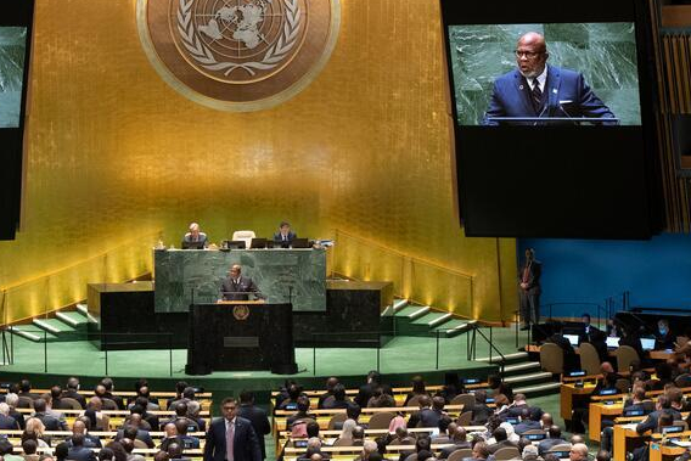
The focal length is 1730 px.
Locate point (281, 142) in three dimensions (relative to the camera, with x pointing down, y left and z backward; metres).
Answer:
(-1.44, 1.05, -28.33)

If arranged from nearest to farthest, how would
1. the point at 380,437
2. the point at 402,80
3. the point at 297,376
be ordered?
1. the point at 380,437
2. the point at 297,376
3. the point at 402,80

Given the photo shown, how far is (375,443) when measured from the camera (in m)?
17.6

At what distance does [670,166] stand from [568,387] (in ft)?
14.6

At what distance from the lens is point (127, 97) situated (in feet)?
91.3

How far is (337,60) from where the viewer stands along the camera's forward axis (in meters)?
28.1

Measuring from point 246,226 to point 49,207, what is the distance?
10.8 ft

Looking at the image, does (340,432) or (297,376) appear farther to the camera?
(297,376)

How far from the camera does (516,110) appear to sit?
23.9 m

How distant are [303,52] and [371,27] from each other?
118 cm

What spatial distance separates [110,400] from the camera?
19.9 meters

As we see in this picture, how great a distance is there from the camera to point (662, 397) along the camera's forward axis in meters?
19.7

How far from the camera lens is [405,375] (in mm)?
24023

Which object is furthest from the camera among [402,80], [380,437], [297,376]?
[402,80]

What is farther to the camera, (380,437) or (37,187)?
(37,187)

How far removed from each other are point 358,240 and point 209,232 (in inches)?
97.0

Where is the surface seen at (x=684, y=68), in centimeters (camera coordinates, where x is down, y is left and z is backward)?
(-228, -476, -2457)

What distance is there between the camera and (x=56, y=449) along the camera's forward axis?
16019 mm

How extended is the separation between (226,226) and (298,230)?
1191mm

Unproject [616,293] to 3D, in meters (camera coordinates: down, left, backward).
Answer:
(1.04, -4.47, -28.93)

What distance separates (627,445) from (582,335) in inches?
208

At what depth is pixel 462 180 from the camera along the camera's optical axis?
24350 mm

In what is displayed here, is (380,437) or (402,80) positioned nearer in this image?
(380,437)
